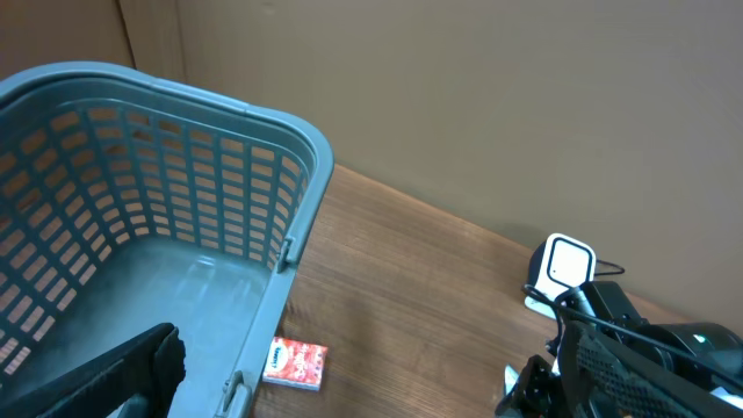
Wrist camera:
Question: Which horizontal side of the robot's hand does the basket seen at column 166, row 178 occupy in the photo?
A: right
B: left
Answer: B

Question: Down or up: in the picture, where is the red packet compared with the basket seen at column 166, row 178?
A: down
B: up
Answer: A

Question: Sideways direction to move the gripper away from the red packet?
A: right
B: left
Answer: A

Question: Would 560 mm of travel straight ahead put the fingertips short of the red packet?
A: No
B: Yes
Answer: A

